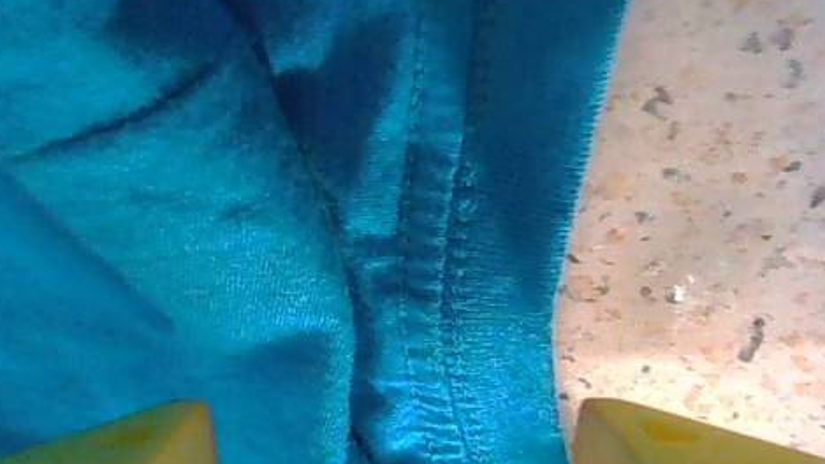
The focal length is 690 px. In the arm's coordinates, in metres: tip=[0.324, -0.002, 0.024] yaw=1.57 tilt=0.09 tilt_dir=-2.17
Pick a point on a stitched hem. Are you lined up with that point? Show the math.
Stitched hem: at (449, 275)
Where the gripper would land: (399, 385)
Gap right in the picture ≈ 0.007 m
Gap up in the picture ≈ 0.019 m
Picture right, in the arm's axes = (cos(yaw), sin(yaw)) = (cos(1.57), sin(1.57)) = (0.001, 1.000)
Picture up, in the arm's axes = (-sin(yaw), cos(yaw)) = (-1.000, 0.001)
Move = gap right * picture right + gap up * picture up = 0.007 * (0.001, 1.000) + 0.019 * (-1.000, 0.001) = (-0.019, 0.007) m
Goal = tip + move = (0.324, -0.002) + (-0.019, 0.007) = (0.305, 0.005) m
Length of the move = sqrt((-0.019)^2 + 0.007^2) = 0.02025 m
Lined up (within 0.02 m)? 0.02025 >= 0.02, so no
